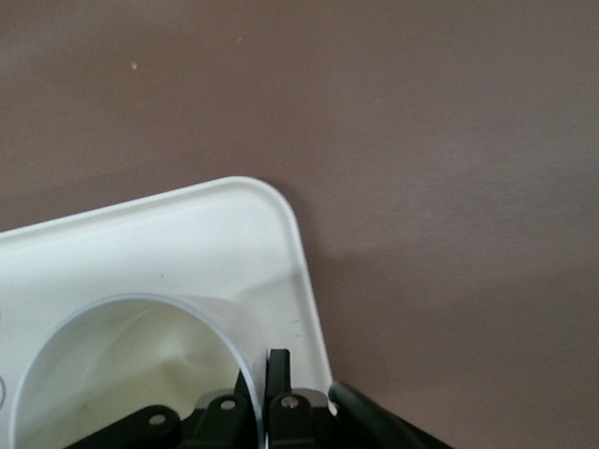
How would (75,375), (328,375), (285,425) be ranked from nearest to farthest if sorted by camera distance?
(285,425) < (75,375) < (328,375)

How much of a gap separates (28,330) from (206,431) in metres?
0.190

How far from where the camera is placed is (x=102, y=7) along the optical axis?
23.9 centimetres

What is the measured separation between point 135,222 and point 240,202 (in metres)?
0.062

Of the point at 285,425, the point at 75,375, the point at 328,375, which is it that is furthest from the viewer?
the point at 328,375

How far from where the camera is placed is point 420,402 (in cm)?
22.1

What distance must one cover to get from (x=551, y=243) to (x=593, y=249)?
22mm

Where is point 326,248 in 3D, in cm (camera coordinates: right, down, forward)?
(1.5, 1.3, 22.7)

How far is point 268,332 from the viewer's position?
225mm

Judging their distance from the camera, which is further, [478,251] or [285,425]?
[478,251]

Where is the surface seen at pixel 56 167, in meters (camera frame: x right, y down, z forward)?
(-0.146, -0.034, 0.238)

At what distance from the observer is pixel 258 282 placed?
0.742ft

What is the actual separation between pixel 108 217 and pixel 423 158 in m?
0.183

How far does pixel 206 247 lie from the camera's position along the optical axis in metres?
0.229

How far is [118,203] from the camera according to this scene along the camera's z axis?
0.235 m

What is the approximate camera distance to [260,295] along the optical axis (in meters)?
0.226

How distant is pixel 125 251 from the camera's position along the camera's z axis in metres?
0.232

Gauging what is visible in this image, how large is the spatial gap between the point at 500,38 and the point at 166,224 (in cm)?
21.7

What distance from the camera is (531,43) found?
226 millimetres

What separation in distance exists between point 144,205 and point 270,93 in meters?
0.097

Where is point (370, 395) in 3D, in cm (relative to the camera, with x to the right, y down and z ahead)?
(3.9, 9.4, 22.3)

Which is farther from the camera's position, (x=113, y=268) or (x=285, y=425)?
(x=113, y=268)

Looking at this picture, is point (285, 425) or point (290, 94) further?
point (290, 94)
